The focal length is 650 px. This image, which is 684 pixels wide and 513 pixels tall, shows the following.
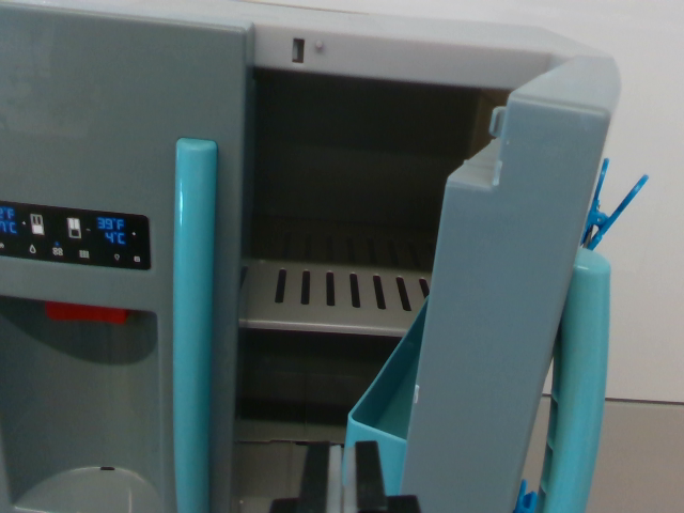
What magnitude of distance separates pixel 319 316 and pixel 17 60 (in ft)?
0.627

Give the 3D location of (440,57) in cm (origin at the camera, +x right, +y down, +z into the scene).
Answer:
(4.0, -8.7, 27.6)

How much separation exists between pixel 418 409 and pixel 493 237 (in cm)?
6.7

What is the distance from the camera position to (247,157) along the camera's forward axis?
0.910 ft

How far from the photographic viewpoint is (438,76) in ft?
0.917

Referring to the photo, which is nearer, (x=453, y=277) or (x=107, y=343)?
(x=453, y=277)

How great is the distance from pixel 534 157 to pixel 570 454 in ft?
0.331

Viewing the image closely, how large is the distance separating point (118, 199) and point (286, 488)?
0.257 m

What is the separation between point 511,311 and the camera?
196 mm

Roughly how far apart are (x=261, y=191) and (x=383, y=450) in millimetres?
304

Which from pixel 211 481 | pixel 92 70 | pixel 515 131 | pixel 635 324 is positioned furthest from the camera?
pixel 635 324

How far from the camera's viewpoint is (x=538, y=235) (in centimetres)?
18.4

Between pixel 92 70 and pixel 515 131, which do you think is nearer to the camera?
pixel 515 131

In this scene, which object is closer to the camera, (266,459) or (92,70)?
(92,70)

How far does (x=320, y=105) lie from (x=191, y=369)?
25.4 cm

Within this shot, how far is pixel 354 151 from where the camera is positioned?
0.497 metres

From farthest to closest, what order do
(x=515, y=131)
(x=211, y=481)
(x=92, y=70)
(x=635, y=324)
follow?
1. (x=635, y=324)
2. (x=211, y=481)
3. (x=92, y=70)
4. (x=515, y=131)

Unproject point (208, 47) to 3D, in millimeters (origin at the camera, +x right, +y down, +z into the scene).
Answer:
(-52, -81, 248)

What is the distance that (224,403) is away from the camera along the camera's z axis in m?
0.327

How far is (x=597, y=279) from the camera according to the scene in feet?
0.647

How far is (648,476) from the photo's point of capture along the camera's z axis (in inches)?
26.65

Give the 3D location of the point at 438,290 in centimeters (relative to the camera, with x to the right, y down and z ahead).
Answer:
(2.8, 0.8, 19.9)

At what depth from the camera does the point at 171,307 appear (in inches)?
11.73
